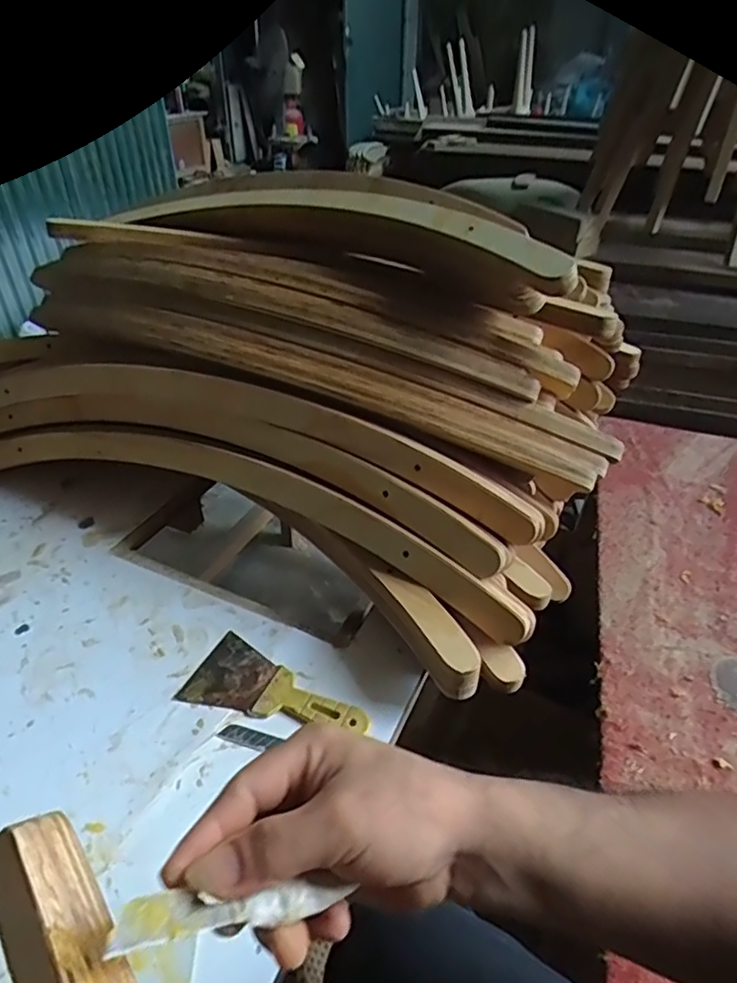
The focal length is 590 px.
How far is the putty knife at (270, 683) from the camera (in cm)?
62.2
